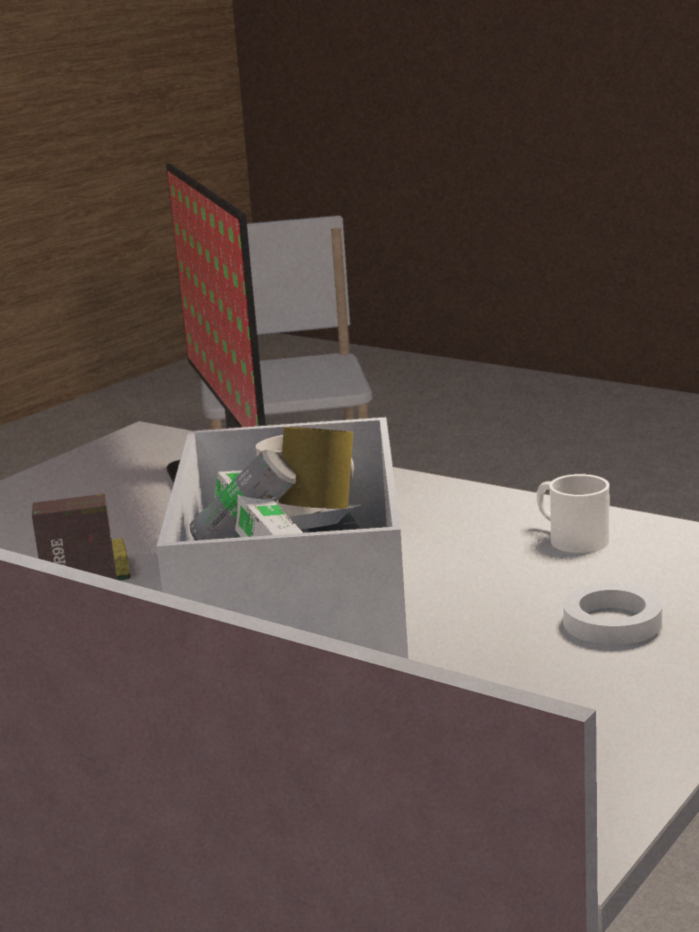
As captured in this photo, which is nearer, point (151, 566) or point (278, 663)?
point (278, 663)

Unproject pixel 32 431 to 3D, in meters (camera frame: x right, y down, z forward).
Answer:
(-1.129, -0.122, 5.022)

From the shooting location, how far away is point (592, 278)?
5034 mm

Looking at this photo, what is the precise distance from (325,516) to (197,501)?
0.23 m

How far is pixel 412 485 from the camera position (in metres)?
2.09

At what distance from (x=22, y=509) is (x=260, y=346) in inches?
151.23

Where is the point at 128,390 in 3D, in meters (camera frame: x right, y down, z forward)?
(-0.850, -0.293, 5.431)

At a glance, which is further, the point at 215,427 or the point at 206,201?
the point at 215,427

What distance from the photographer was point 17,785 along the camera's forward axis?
1.53m

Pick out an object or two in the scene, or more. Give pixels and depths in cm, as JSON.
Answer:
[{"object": "monitor", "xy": [217, 299], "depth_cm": 200.1}]

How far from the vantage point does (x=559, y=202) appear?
502.0 centimetres

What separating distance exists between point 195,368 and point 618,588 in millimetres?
897

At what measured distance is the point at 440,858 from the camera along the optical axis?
3.882 ft

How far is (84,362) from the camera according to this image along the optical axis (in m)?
5.37

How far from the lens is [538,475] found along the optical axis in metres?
4.28

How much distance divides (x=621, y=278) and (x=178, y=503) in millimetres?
3584

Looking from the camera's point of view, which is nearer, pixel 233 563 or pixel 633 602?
pixel 233 563

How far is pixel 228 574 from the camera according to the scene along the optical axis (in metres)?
1.51
